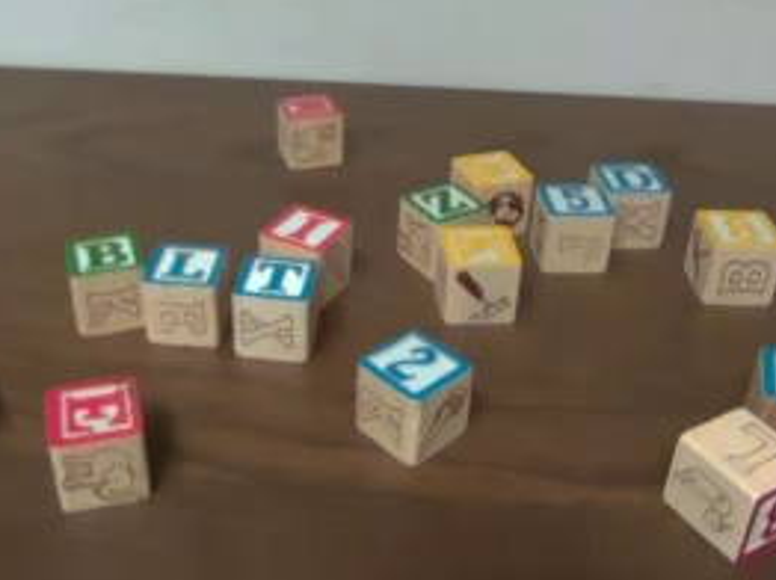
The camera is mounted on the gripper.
Would turning the camera left reduce the error in centring the yellow-faced cube located at (733, 255)?
=> no
In a y-up frame laid over the photo, is the y component of the offset vector from the yellow-faced cube located at (733, 255) toward the block located at (416, 374) negative or positive?
=> negative
Using screen coordinates where y increases downward, is the dy needed to move a cursor from the block located at (416, 374) to the yellow-faced cube located at (733, 255) positive or negative?
=> negative
